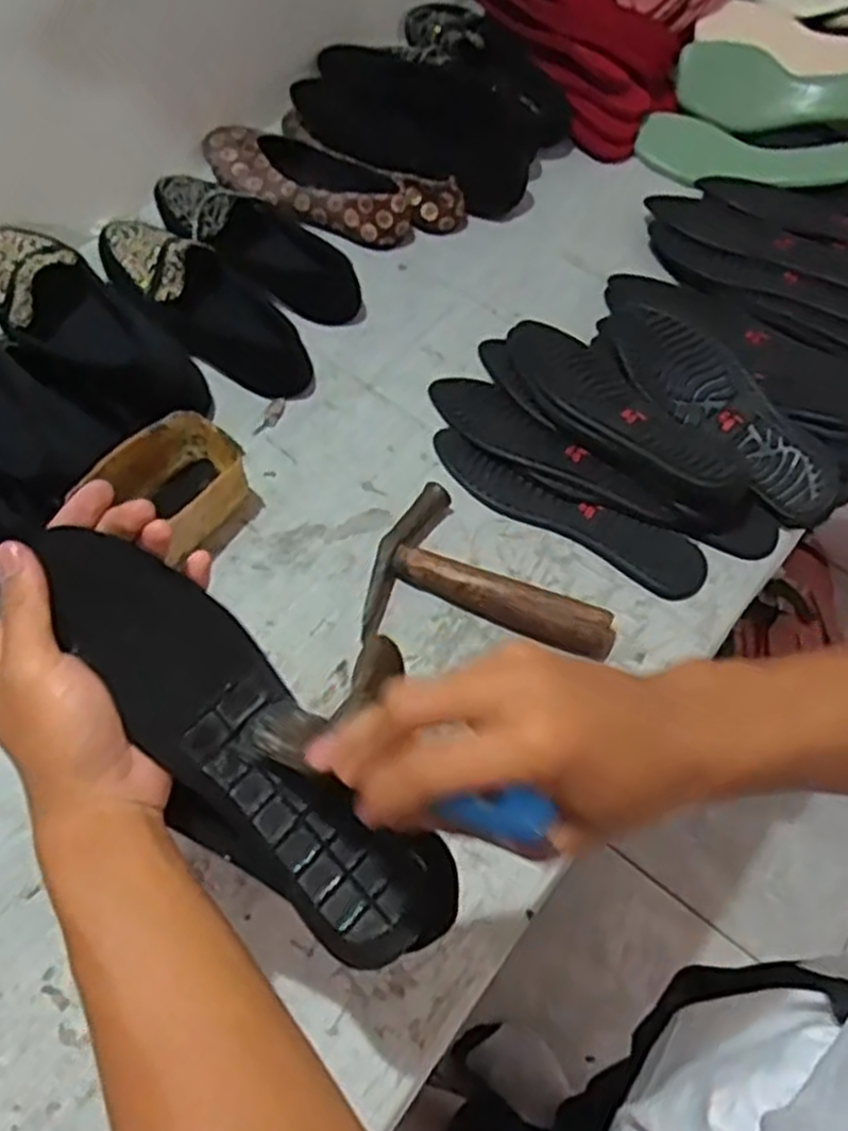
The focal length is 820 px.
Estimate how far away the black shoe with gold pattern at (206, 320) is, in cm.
73.0
